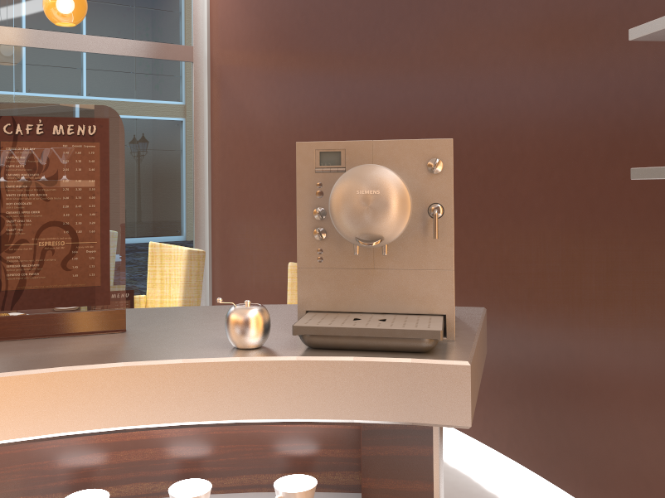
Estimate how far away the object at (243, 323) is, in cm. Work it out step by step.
Edge pixels: (217, 299), (265, 342)
True span: about 10.6 cm
Span in the image = sqrt((265 - 217)^2 + (342 - 299)^2) = 64 px
Focal length: about 740 px
Depth = focal length * true span / span in the image = 740 * 10.6 / 64 = 122.6 cm
